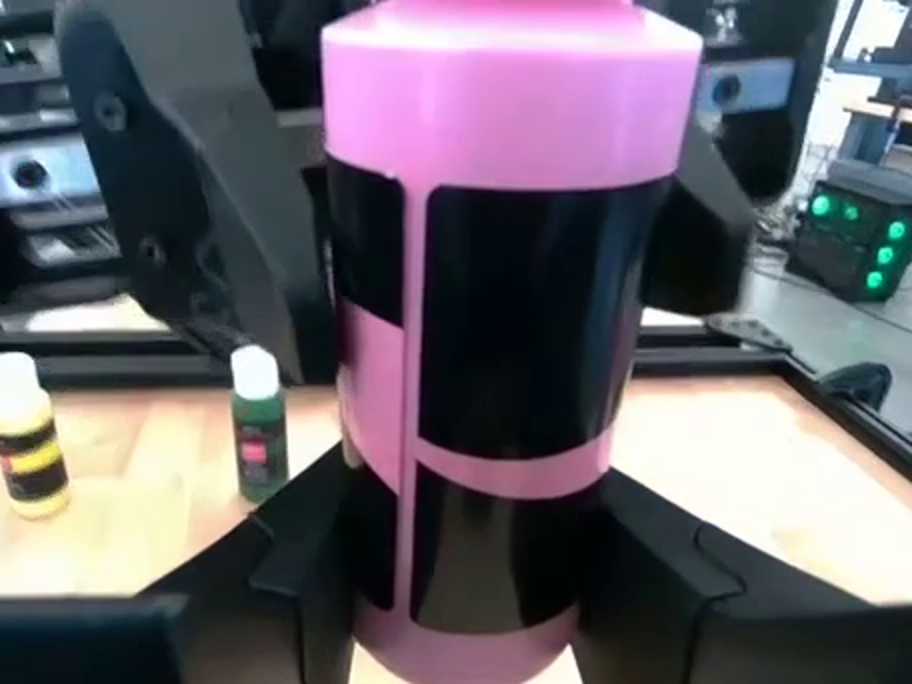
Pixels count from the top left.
Work out how far left or right the white cap @ [9, 371] is from the claw. No need to be exact. Reply in plain English.
23 cm left to line up with the white cap @ [9, 371].
How far is the fingertip position from the bottle @ [17, 409]? No need to be exact. Reply in plain English.
That's about 34 cm.
What's the approach distance from the fingertips to the white cap @ [9, 371]? No need to be exact. Reply in plain English.
Still 24 cm.
